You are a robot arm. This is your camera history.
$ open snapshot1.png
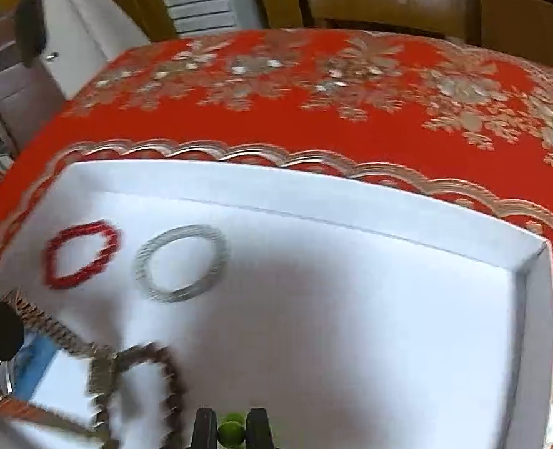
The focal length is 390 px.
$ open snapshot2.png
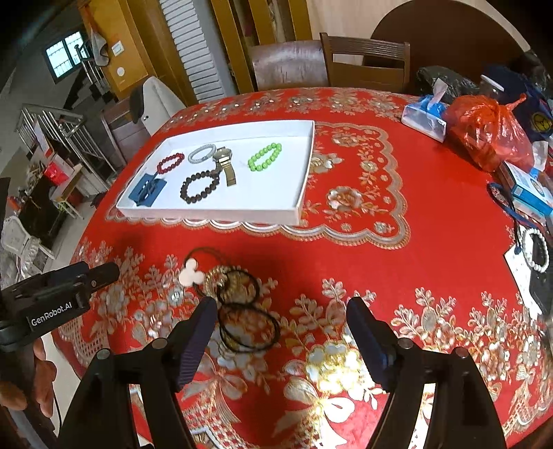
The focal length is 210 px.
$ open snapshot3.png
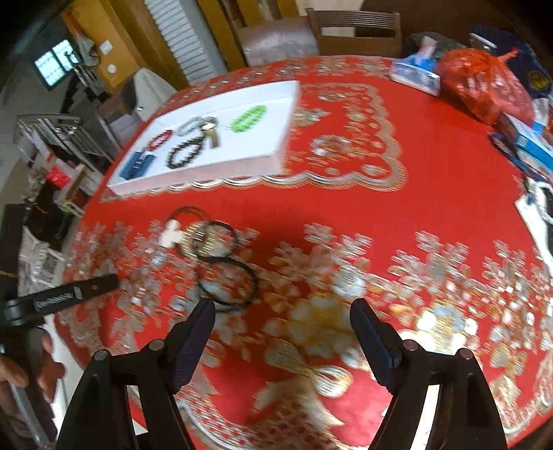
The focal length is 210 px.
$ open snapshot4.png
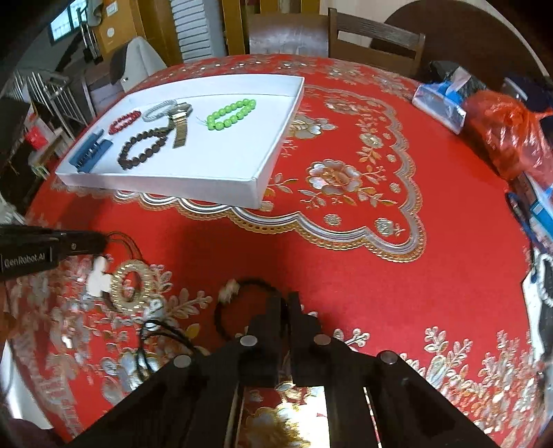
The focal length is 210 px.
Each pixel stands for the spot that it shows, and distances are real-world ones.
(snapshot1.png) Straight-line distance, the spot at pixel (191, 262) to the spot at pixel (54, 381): 4.5 inches.
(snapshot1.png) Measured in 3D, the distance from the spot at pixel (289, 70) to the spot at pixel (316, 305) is 10.4 inches.
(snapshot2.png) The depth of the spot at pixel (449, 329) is 6.3 inches.
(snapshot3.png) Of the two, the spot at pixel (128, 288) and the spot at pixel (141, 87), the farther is the spot at pixel (141, 87).
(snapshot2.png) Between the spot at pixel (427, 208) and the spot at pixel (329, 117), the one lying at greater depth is the spot at pixel (329, 117).
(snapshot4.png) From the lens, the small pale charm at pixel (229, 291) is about 5.3 inches away.
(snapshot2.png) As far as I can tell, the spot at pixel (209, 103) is 22.3 inches from the camera.
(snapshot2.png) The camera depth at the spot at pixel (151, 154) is 17.8 inches.
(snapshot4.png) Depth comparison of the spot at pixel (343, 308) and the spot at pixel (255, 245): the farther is the spot at pixel (255, 245).
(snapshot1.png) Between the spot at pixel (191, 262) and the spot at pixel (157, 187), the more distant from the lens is the spot at pixel (157, 187).
